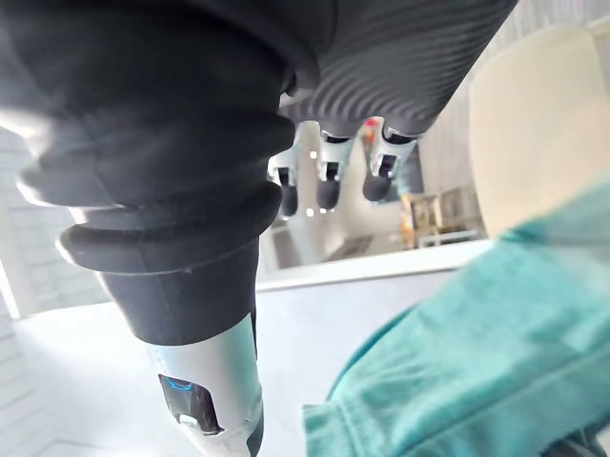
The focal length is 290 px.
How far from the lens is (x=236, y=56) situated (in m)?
0.05

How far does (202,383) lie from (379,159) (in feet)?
0.47

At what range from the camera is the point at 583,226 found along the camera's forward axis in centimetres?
12.5

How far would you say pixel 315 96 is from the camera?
0.09m

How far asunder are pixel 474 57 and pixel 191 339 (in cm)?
11.2

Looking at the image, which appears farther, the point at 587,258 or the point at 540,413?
the point at 587,258

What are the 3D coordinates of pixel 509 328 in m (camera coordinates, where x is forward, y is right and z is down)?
(0.103, 0.076, 0.032)

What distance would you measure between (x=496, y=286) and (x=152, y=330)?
0.13 meters

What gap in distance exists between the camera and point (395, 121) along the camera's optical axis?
11.2 cm

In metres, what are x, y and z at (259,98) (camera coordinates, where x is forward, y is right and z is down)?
(0.057, -0.007, -0.028)

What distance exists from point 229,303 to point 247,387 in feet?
0.10

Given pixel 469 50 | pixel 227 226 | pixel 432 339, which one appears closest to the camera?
pixel 227 226

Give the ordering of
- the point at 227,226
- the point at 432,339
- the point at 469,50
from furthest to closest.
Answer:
the point at 432,339
the point at 469,50
the point at 227,226

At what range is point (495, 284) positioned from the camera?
12.0 centimetres

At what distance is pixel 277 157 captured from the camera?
177mm

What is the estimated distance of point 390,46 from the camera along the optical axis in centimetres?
7.5

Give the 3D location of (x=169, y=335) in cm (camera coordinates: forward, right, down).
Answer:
(6.8, -3.0, 2.3)

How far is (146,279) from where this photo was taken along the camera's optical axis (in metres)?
0.06

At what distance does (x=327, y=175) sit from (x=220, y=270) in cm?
14.1

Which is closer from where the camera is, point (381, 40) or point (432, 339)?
point (381, 40)

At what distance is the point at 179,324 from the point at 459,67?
10.6cm

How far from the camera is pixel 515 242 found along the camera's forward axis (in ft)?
0.44

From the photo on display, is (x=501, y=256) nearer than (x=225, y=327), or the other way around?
(x=225, y=327)
